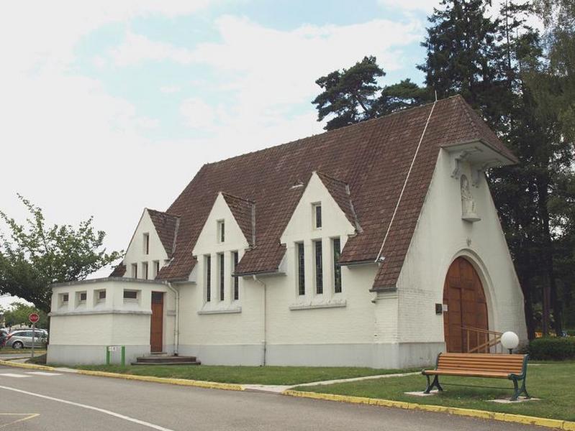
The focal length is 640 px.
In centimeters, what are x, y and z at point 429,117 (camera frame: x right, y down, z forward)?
(588, -407, 2648)

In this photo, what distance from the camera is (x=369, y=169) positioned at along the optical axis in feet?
86.1

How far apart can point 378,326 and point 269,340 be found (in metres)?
5.70

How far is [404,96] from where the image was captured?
49.0 meters

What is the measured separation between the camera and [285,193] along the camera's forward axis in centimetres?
2881

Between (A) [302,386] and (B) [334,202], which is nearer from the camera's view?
(A) [302,386]

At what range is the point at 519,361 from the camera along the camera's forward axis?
42.2ft

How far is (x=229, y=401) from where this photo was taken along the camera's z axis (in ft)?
45.4

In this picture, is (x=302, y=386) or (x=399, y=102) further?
(x=399, y=102)

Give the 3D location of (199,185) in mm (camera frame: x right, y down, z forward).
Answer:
(-4818, -1639, 35062)

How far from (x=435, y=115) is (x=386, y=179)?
3738 mm

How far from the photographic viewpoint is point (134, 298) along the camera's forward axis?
28.3 metres

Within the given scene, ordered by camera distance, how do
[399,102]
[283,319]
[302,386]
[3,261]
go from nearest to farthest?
[302,386] → [283,319] → [3,261] → [399,102]

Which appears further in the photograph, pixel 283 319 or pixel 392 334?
pixel 283 319

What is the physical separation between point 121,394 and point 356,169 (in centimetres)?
1464

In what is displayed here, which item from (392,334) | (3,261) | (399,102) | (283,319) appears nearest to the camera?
(392,334)

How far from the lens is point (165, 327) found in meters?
29.5

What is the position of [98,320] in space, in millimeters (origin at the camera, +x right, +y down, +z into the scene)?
(-8123, 4494, 27422)

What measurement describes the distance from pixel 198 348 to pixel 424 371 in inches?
646

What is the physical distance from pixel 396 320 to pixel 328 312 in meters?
3.40

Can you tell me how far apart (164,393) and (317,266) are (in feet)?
33.9

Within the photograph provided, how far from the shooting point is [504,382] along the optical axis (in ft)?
50.5

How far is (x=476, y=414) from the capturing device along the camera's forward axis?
11469 mm
